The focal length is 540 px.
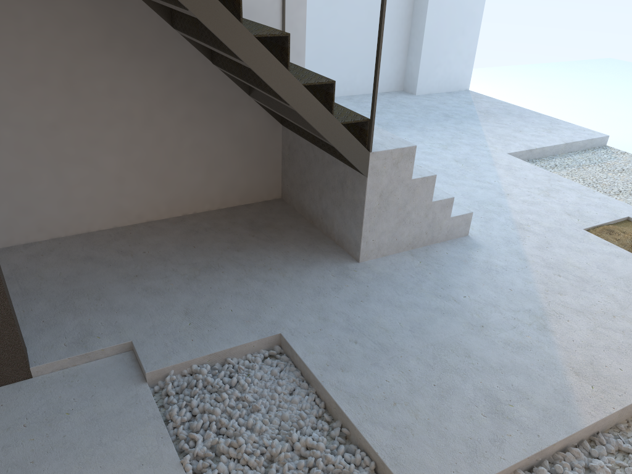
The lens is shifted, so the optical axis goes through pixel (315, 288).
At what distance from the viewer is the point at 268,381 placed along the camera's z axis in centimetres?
266

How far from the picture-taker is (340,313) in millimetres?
3037

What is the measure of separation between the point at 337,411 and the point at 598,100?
11.1 metres

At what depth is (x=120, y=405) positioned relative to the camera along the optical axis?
246cm

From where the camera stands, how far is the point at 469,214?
3.81 metres

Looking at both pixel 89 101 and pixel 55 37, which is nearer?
pixel 55 37

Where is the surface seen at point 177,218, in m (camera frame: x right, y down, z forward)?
(-1.01, -0.51, 3.96)

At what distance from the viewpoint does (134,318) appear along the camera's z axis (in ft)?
9.58

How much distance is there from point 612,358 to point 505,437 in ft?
2.96

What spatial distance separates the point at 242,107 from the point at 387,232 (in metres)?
1.37

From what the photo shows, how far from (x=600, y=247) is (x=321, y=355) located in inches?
92.6

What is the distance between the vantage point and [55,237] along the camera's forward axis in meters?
3.64

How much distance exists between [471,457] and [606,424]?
75 cm

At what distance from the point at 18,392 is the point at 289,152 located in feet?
7.99

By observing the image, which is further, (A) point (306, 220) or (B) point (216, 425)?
(A) point (306, 220)

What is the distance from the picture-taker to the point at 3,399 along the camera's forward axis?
2.46 meters

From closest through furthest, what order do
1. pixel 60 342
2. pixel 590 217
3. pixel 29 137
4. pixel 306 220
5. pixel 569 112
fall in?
pixel 60 342 → pixel 29 137 → pixel 306 220 → pixel 590 217 → pixel 569 112

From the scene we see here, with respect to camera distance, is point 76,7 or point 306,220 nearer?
point 76,7

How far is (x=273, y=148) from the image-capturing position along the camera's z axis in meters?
4.10

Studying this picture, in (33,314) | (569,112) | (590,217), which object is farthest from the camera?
(569,112)

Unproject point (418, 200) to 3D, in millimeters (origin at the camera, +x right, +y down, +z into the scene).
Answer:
(661, -564, 3507)

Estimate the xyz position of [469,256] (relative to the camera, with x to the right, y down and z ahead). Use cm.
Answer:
(103, -22, 365)

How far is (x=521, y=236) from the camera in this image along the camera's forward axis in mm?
3945
